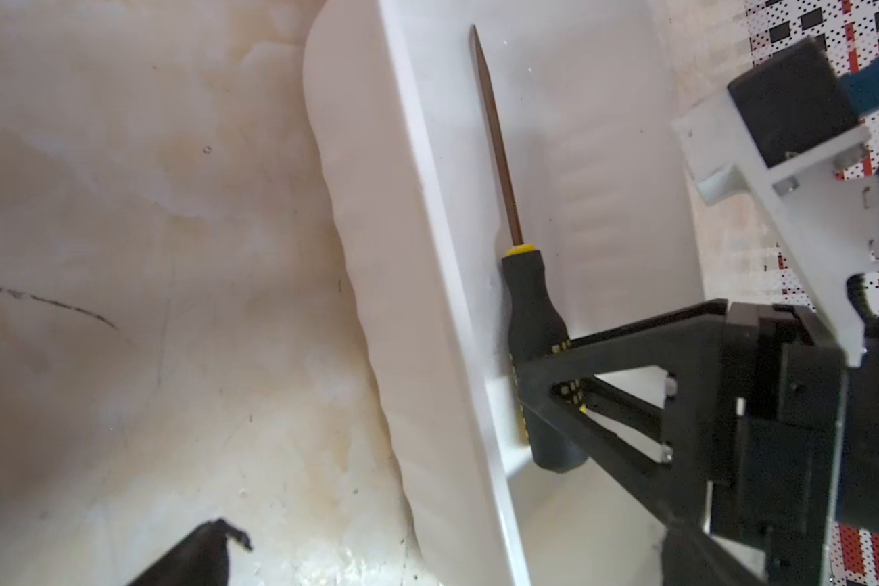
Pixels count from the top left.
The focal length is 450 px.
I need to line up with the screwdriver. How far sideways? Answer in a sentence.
The lateral move that lines the hand up with the screwdriver is 4.4 centimetres right.
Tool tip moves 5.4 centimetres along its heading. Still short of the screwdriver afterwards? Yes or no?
Yes
